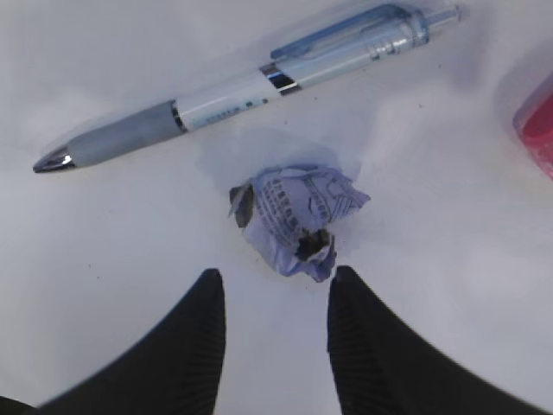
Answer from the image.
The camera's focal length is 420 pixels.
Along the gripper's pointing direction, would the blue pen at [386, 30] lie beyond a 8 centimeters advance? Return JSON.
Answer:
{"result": false}
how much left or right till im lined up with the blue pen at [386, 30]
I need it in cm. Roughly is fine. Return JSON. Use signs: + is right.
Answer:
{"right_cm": 4}
